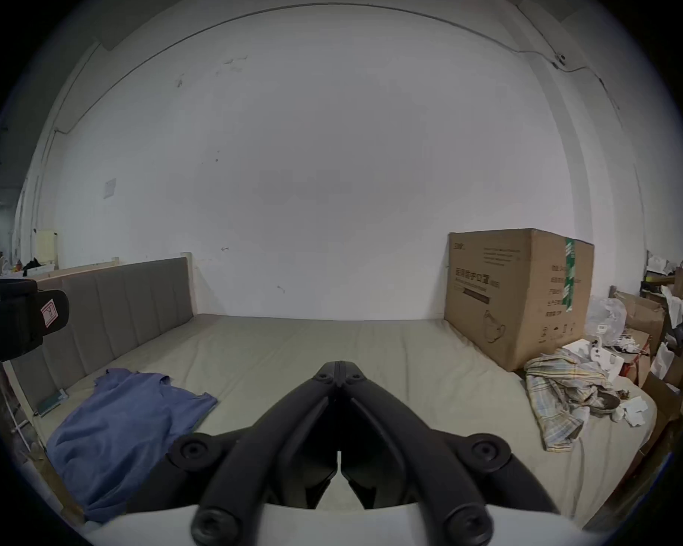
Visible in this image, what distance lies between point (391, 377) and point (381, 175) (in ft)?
3.11

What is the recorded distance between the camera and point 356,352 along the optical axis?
75.5cm

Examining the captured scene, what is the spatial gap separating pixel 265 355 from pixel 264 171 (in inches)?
36.24

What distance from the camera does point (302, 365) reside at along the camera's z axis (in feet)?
2.15

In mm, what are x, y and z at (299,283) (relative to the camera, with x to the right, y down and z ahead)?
(-225, 54, 1105)

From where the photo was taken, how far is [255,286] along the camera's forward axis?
110.4 cm

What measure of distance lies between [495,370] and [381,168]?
1056mm

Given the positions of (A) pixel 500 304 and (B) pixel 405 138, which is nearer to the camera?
(A) pixel 500 304

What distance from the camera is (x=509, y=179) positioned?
1.02 metres

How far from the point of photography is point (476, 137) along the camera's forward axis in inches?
38.65

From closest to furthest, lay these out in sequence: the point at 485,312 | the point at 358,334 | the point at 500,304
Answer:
the point at 500,304 < the point at 485,312 < the point at 358,334

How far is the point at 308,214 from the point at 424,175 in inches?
26.44

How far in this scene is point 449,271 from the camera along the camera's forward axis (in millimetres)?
1090

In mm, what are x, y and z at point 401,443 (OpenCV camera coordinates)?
(18, 51, 48)

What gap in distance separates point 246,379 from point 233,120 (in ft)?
4.52

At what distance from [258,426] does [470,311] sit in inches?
40.12

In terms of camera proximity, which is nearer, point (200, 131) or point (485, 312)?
point (485, 312)

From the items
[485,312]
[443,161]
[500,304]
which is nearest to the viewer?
[500,304]

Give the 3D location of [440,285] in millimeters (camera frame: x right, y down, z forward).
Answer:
(559, 69, 1116)

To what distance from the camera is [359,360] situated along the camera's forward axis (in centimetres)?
69.8

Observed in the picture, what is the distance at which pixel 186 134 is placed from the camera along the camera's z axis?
95.3cm

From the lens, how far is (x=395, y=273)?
110.4 centimetres

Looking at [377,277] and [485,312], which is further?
[377,277]
